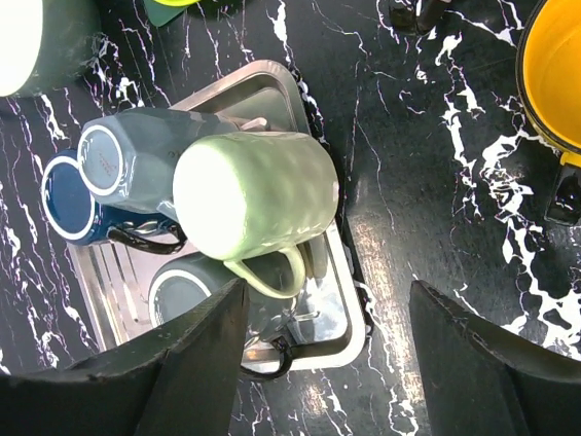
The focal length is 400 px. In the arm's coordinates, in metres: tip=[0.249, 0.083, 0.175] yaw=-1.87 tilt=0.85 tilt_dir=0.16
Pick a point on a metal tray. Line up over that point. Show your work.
Metal tray: at (115, 274)
Where the gripper would land: (433, 234)
Error right in the picture ≈ -0.357 m
Error up in the picture ≈ -0.063 m
Picture right, in the arm's axes = (cos(yaw), sin(yaw)) = (cos(-1.87), sin(-1.87)) = (-0.295, -0.956)
Picture up, in the arm's axes = (-sin(yaw), cos(yaw)) = (0.956, -0.295)
Move = error right × picture right + error up × picture up = -0.357 × (-0.295, -0.956) + (-0.063) × (0.956, -0.295) = (0.045, 0.360) m
New position = tip + move = (0.249, 0.083) + (0.045, 0.360) = (0.294, 0.443) m
Length of the move = √(0.045² + 0.360²) = 0.363 m
Already lined up (within 0.02 m)? 0.363 ≥ 0.02, so no
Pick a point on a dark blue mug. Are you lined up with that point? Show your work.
Dark blue mug: at (85, 222)
Where the gripper would land: (433, 234)
Error right in the picture ≈ -0.264 m
Error up in the picture ≈ 0.008 m
Picture right, in the arm's axes = (cos(yaw), sin(yaw)) = (cos(-1.87), sin(-1.87)) = (-0.295, -0.956)
Picture up, in the arm's axes = (-sin(yaw), cos(yaw)) = (0.956, -0.295)
Move = error right × picture right + error up × picture up = -0.264 × (-0.295, -0.956) + 0.008 × (0.956, -0.295) = (0.086, 0.250) m
New position = tip + move = (0.249, 0.083) + (0.086, 0.250) = (0.335, 0.333) m
Length of the move = √(0.086² + 0.250²) = 0.264 m
Lined up (within 0.02 m)? 0.264 ≥ 0.02, so no
